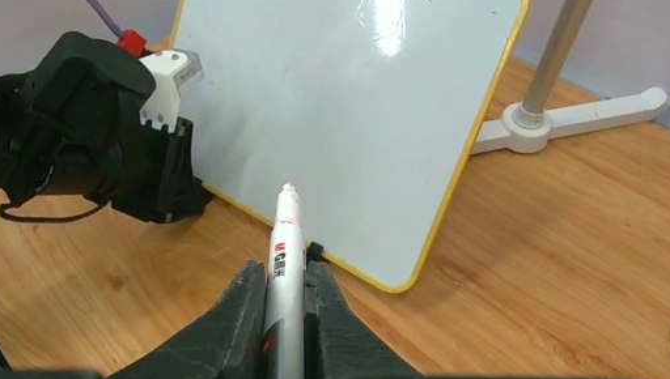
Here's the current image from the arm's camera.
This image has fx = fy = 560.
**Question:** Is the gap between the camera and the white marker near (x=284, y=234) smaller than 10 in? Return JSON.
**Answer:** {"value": true}

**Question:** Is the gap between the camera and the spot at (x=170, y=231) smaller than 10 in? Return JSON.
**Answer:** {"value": false}

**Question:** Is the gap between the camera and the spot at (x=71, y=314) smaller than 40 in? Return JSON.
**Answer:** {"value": true}

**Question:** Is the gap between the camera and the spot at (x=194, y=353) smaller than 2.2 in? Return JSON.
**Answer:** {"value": false}

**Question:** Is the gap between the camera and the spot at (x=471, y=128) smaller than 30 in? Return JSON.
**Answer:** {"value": true}

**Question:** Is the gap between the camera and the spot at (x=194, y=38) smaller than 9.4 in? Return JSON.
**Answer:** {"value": false}

